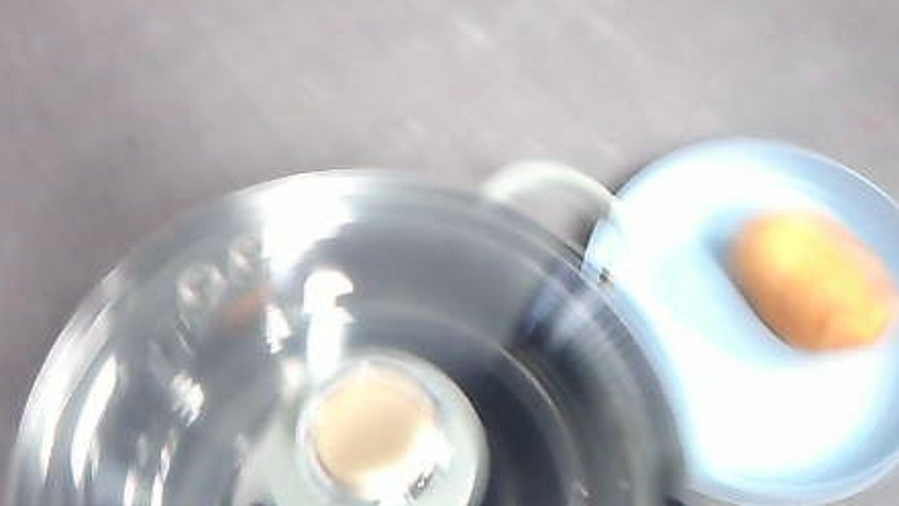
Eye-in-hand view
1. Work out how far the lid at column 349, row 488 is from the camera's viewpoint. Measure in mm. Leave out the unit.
280
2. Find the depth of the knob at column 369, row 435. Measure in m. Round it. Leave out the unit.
0.28
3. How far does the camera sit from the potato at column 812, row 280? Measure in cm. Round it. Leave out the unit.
47
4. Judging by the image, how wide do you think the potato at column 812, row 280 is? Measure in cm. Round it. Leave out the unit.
6
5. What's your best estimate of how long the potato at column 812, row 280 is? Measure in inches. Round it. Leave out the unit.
3
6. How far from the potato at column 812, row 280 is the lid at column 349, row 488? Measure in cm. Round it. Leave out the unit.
29
